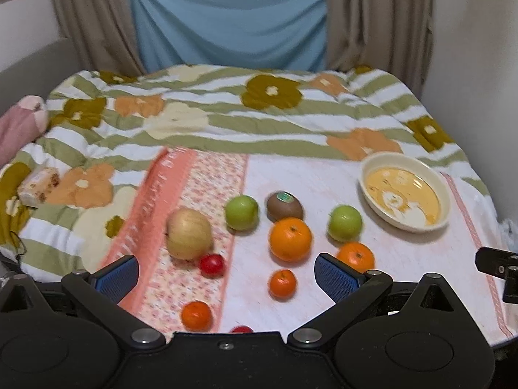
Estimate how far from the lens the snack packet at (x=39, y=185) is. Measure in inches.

28.0 in

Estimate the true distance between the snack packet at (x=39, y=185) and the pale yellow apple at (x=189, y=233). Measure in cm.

65.2 cm

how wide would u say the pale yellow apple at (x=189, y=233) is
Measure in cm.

6.6 cm

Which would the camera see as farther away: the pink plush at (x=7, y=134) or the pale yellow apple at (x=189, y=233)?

The pink plush

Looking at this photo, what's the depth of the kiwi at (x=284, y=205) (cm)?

40.6 cm

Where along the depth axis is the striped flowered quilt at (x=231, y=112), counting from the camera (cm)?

103.3 cm

